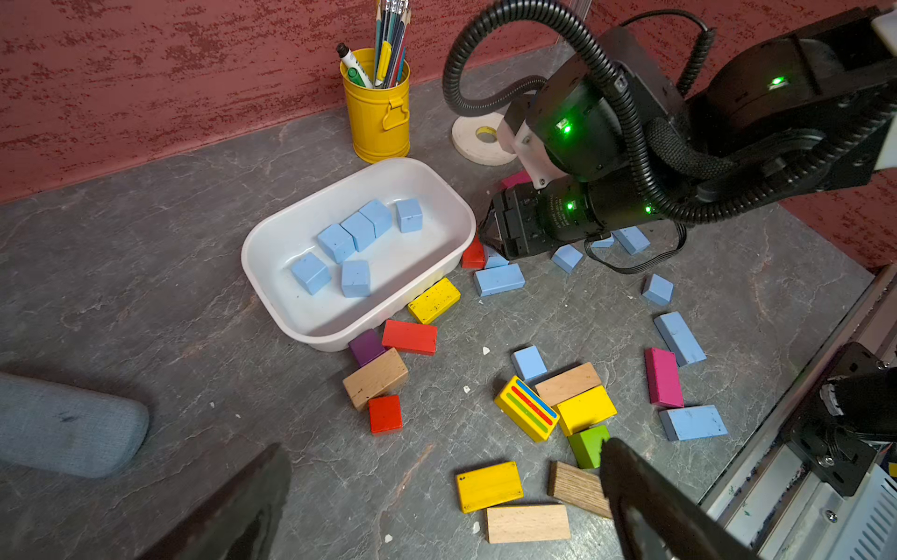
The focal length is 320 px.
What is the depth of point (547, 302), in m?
0.410
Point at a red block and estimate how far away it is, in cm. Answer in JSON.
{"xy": [409, 337], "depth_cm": 35.5}
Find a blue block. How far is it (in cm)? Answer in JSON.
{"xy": [680, 341], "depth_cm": 38.5}
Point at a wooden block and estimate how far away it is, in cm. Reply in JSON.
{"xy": [515, 523], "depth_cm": 28.1}
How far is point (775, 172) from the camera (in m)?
0.165
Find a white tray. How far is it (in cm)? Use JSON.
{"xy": [412, 259], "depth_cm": 41.9}
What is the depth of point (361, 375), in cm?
31.5
